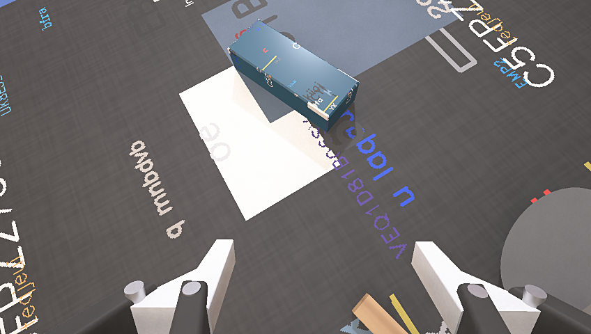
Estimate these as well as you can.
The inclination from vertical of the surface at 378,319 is 90°.
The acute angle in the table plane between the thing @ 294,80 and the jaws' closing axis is 39°.
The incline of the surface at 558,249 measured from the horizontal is 90°.
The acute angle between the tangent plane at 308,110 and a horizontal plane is 90°.
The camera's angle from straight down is 18°.
